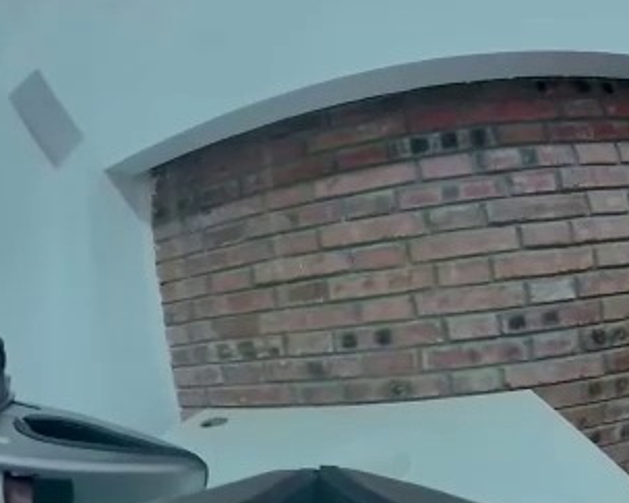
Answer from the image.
> Quick one: pixel (313, 94) or pixel (176, 288), which is farther out from the camera? Reply in plain English.
Pixel (176, 288) is deeper.
> How far is pixel (431, 197) from me, looking through this camera in m? Reply in plain English.
Depth: 0.672 meters.
> How far apart are pixel (162, 477) and pixel (313, 94) in real space, point to point in m? Reply in plain English.
Looks like 0.693 meters.
> How far is pixel (431, 197) to pixel (570, 92) in m? Reply in plain English.
The distance is about 0.451 meters.
> Tell me whether pixel (570, 92) is closer to the camera than pixel (92, 135). Yes or no?
yes
> How far back from the lens is pixel (162, 477) in m? Reply in plain English.
Looks like 0.102 meters.
> How much is the distance from pixel (92, 135) to pixel (176, 288) in m? Reply in plain English.
About 0.478 meters.
> For this image, is pixel (230, 172) less than 0.36 meters away from the camera? Yes or no?
no
